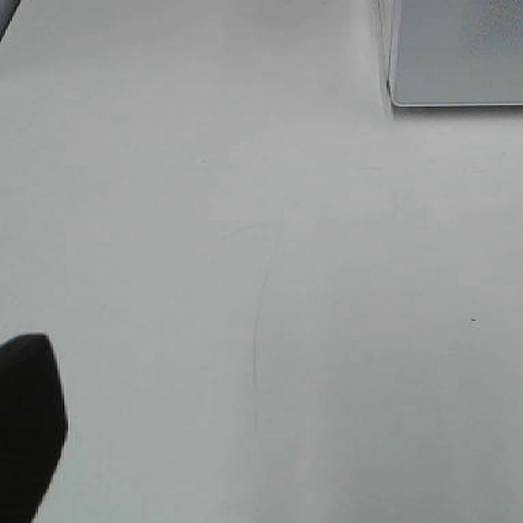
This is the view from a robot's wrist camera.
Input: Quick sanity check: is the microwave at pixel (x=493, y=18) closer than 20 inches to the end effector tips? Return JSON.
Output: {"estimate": true}
